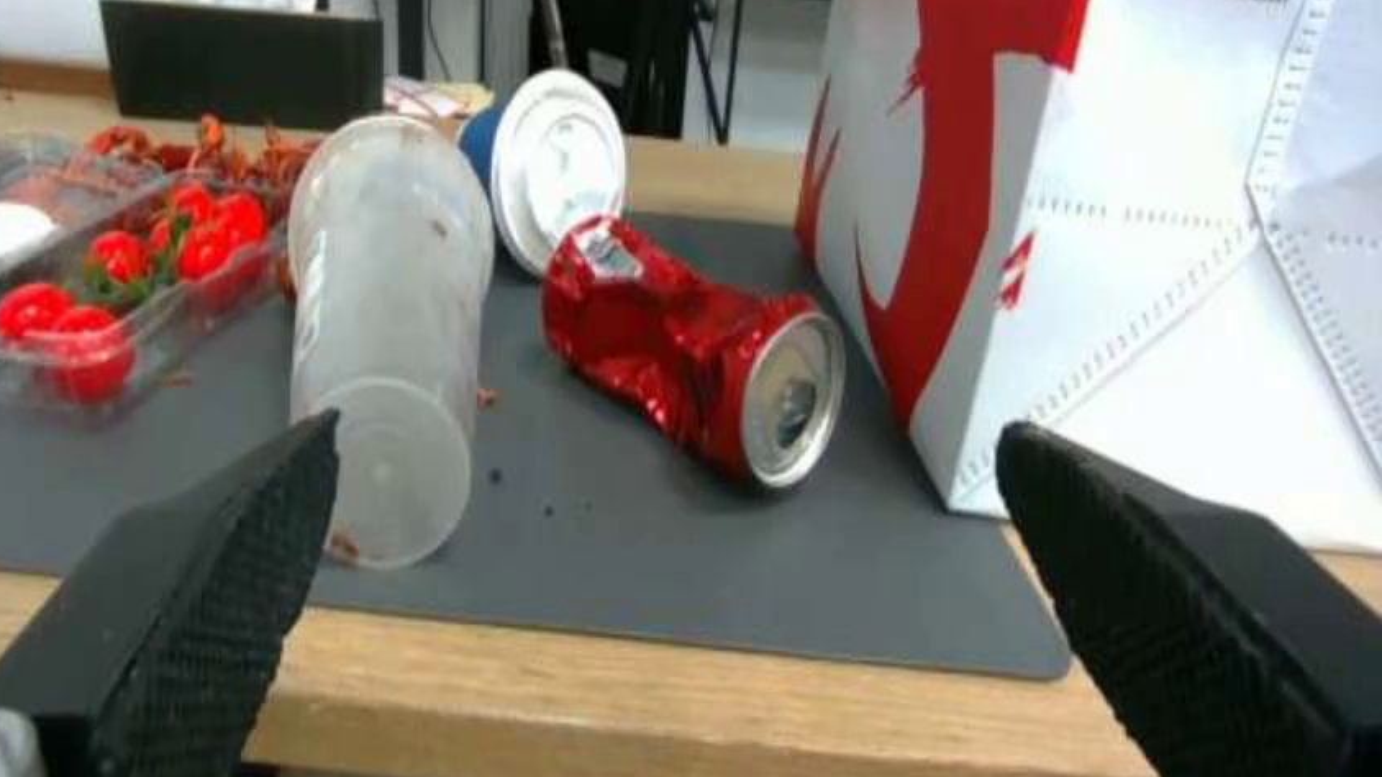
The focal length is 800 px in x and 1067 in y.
Who is nearer to the camera, the takeout bag or the blue white-lidded cup?
A: the blue white-lidded cup B: the takeout bag
Answer: B
The crushed red can length?
A: 1.8 cm B: 7.1 cm C: 3.6 cm D: 14.1 cm
Answer: D
